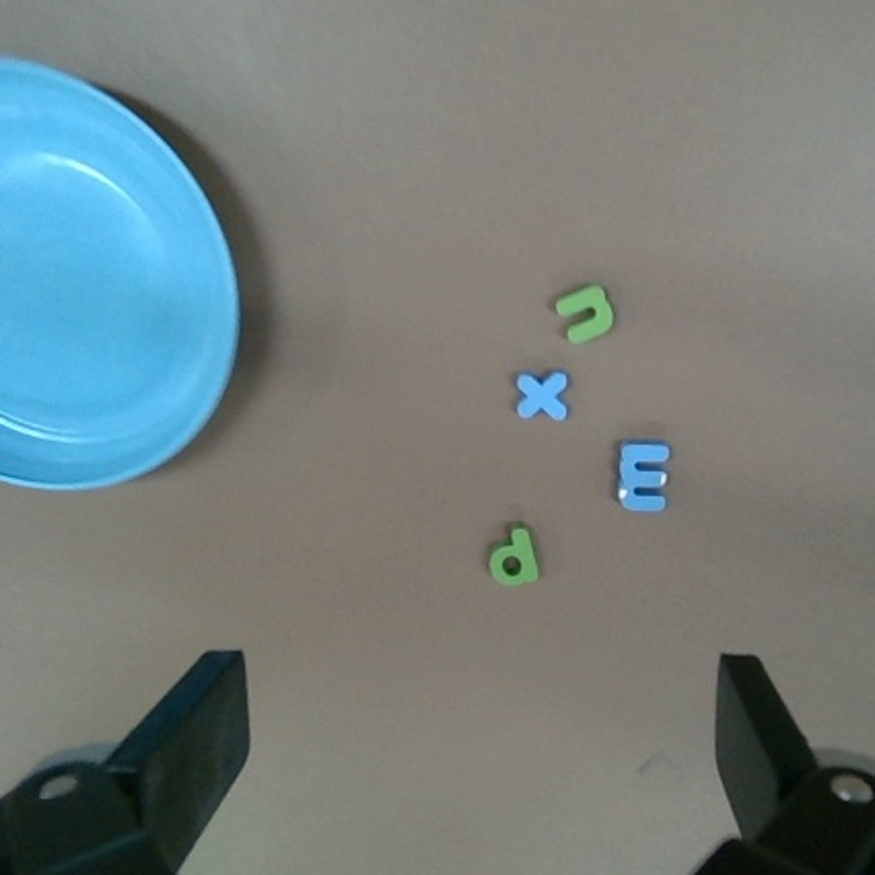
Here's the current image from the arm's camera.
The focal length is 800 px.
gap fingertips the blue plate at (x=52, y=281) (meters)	0.334
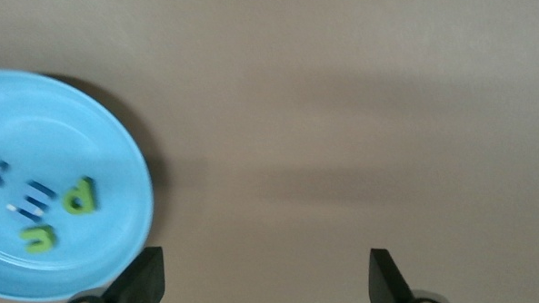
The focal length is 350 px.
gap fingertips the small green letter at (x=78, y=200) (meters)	0.226
